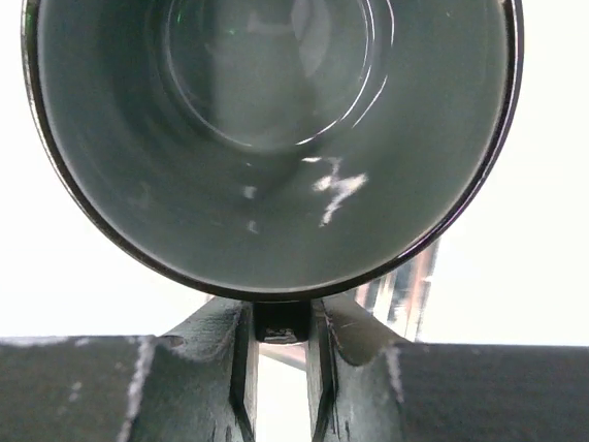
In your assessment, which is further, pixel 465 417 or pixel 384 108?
pixel 384 108

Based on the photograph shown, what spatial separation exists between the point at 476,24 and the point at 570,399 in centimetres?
8.4

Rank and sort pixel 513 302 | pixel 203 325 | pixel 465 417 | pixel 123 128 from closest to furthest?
pixel 465 417
pixel 203 325
pixel 123 128
pixel 513 302

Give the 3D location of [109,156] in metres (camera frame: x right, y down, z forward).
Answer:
(-0.047, -0.016, 0.101)

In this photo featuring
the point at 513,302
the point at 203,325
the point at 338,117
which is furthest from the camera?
the point at 513,302

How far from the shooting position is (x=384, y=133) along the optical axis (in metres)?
0.122

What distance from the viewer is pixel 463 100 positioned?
0.321 feet

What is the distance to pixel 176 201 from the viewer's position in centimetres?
11.3

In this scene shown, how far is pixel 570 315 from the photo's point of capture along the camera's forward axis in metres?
0.331

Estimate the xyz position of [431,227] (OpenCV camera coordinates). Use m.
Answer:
(0.031, 0.002, 0.092)

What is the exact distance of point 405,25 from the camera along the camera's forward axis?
11.6cm

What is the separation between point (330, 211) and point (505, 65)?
5.7 cm

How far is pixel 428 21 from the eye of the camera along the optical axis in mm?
106

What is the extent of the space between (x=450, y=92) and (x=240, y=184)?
6.6 centimetres

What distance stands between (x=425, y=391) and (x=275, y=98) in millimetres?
119

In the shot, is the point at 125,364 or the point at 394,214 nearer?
the point at 125,364

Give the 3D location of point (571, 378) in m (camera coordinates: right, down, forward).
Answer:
(0.023, 0.013, 0.034)

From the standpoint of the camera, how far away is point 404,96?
119 millimetres

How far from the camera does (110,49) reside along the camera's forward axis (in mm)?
104

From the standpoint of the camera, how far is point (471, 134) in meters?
0.094

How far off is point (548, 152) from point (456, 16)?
320 mm

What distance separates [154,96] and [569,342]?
0.363 meters

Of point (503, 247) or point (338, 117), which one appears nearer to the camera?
point (338, 117)
